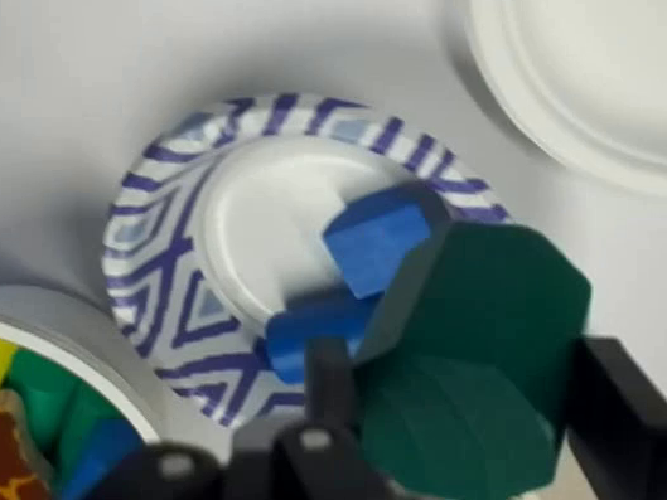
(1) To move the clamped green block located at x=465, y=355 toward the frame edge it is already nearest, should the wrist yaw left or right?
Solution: Left.
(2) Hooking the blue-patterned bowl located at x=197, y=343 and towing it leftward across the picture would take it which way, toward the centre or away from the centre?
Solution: Away from the centre.
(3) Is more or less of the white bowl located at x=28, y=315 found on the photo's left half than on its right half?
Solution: More.
